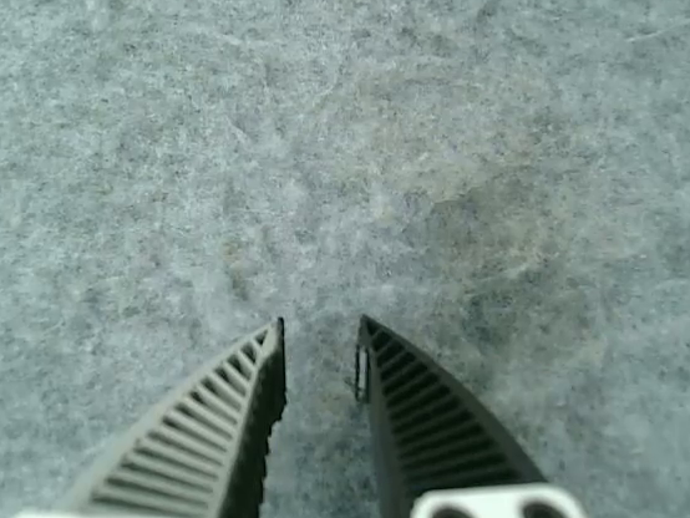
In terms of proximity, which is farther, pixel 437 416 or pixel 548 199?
pixel 548 199

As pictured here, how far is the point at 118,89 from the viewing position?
0.195 metres

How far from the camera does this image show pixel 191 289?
0.172 m

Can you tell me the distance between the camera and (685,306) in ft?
0.557

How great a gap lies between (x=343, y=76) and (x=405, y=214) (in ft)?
0.185

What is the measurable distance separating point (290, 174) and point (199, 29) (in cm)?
6.7

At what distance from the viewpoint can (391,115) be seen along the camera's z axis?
191 millimetres

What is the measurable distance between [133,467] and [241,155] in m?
0.117

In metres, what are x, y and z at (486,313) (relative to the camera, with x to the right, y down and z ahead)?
(0.043, 0.016, 0.170)

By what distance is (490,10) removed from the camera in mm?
206

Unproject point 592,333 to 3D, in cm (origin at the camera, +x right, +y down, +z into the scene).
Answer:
(7.4, 2.2, 16.7)

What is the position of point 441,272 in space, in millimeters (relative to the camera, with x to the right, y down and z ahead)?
(30, 4, 173)

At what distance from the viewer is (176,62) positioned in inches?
7.79

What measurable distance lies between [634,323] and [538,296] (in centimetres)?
2.9

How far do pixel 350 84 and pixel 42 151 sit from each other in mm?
104

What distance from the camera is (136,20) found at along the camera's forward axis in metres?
0.204

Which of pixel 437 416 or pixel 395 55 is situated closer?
pixel 437 416

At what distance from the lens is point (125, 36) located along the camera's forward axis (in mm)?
202

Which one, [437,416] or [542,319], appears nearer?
[437,416]

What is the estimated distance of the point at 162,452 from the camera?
9.4 centimetres
